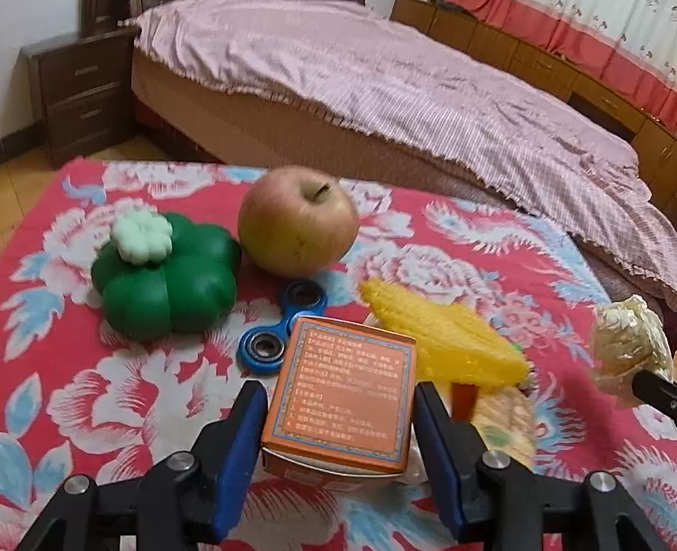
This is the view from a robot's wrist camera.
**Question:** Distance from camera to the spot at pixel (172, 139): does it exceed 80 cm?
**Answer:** Yep.

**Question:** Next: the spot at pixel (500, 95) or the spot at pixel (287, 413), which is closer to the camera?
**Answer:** spot at pixel (287, 413)

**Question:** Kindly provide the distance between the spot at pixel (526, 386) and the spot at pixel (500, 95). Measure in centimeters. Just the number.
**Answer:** 135.1

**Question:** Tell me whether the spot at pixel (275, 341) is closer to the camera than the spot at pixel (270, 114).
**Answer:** Yep.

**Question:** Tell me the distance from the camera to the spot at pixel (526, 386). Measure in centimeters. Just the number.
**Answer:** 20.9

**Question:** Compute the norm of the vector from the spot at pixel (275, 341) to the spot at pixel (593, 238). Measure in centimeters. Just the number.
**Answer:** 66.0

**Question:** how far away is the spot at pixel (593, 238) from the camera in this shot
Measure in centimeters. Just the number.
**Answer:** 58.8

